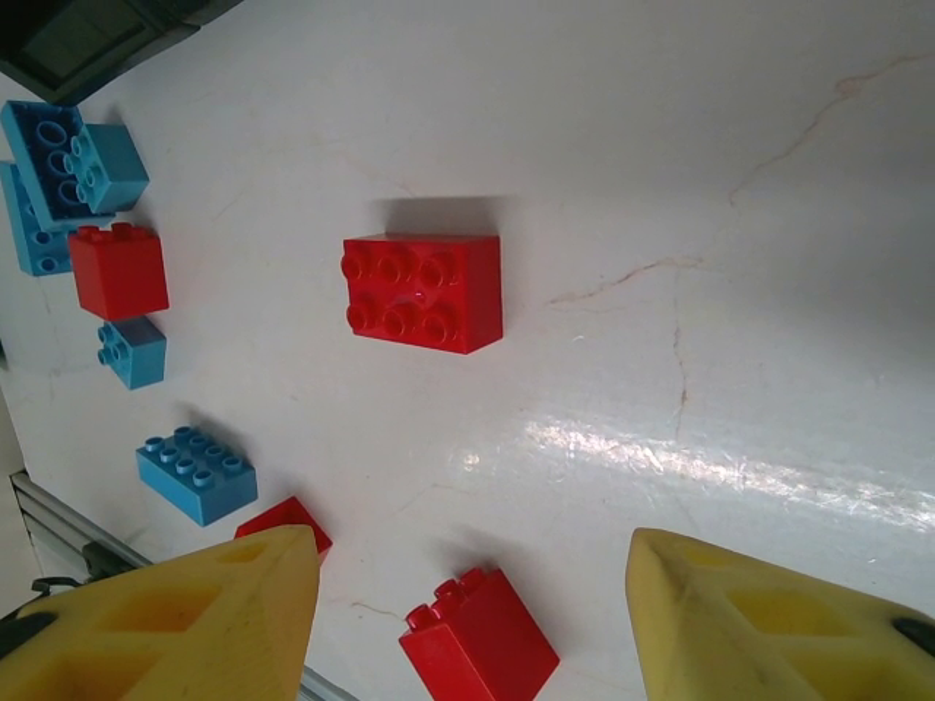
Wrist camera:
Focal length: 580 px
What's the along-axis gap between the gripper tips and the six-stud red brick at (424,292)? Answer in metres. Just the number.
0.088
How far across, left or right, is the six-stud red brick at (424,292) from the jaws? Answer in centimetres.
left 1.4
